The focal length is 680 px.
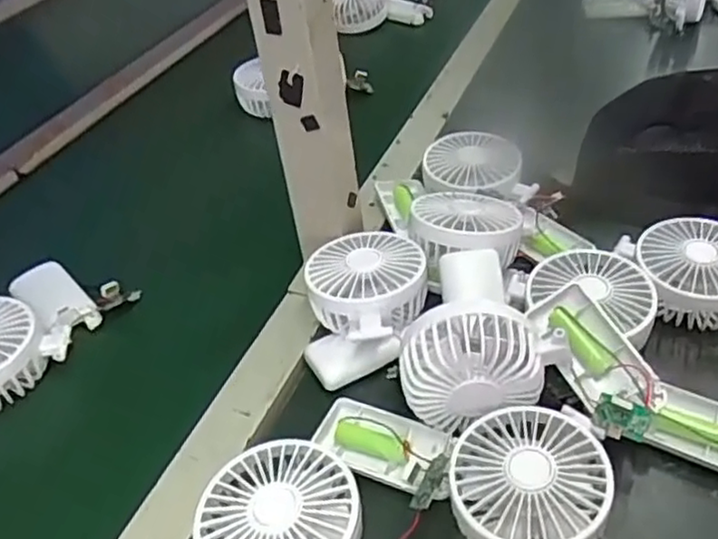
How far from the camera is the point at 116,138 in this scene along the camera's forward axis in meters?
0.756

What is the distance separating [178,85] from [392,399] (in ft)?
1.566

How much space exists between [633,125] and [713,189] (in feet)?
0.288

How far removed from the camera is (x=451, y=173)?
0.582 m

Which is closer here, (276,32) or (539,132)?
(276,32)

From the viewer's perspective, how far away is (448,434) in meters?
0.428

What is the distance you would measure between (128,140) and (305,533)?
0.534 meters

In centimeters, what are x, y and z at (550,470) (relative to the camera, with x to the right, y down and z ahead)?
(10.4, 10.8, 36.1)

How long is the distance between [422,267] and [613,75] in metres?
0.481

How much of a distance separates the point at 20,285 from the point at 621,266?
47.0cm

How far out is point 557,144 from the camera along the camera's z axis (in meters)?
0.803

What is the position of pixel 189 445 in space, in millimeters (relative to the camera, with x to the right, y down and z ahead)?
(-108, 113, 449)

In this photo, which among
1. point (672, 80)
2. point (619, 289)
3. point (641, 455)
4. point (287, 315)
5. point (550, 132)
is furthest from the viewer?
point (550, 132)

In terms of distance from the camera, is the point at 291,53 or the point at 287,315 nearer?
the point at 291,53

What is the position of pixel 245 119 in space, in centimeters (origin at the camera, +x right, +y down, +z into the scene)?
(-12.7, -17.1, 77.8)

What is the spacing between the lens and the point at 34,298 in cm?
56.0

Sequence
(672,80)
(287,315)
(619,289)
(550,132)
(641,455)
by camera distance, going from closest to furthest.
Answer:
1. (641,455)
2. (619,289)
3. (287,315)
4. (672,80)
5. (550,132)

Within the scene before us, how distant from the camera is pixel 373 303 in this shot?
0.457 metres

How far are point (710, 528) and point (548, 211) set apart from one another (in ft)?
0.909

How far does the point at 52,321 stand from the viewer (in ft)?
1.783

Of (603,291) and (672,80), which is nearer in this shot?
(603,291)

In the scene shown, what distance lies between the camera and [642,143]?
21.83 inches

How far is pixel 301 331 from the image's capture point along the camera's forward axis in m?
0.512
